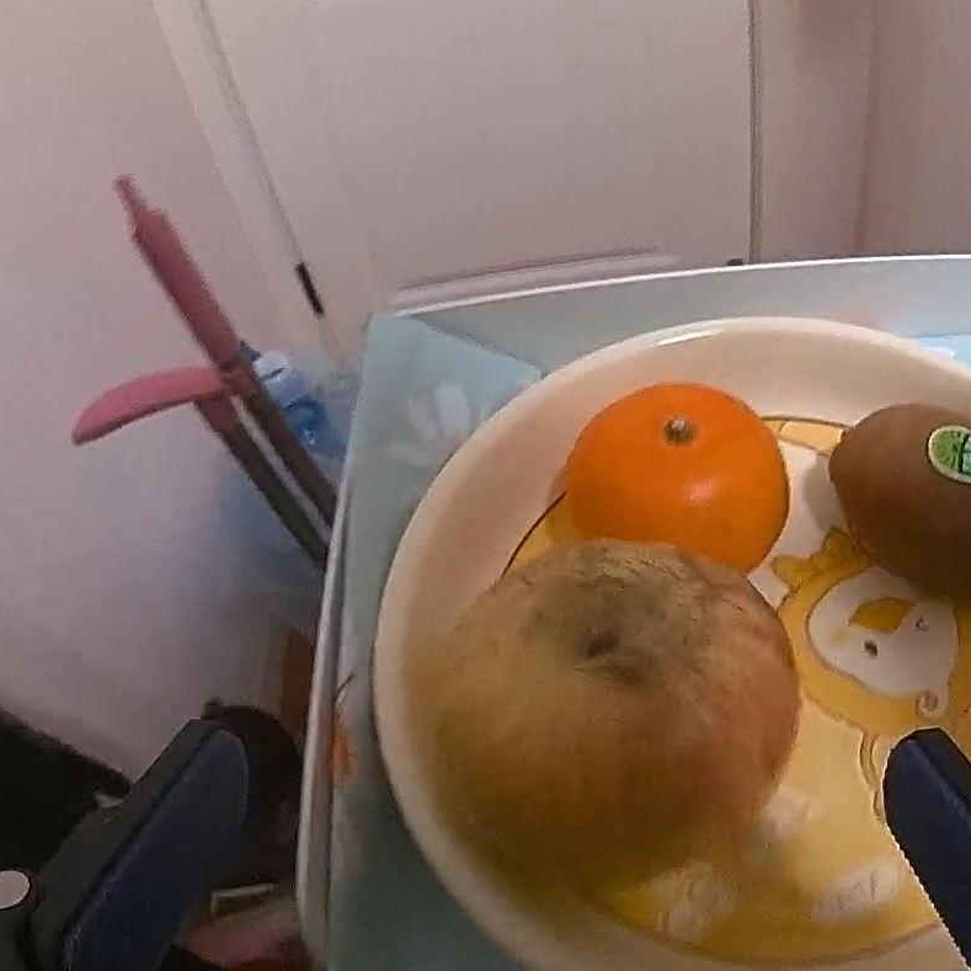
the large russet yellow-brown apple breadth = 6.8 cm
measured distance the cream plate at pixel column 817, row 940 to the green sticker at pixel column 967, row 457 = 12.3 cm
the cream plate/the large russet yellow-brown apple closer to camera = The large russet yellow-brown apple
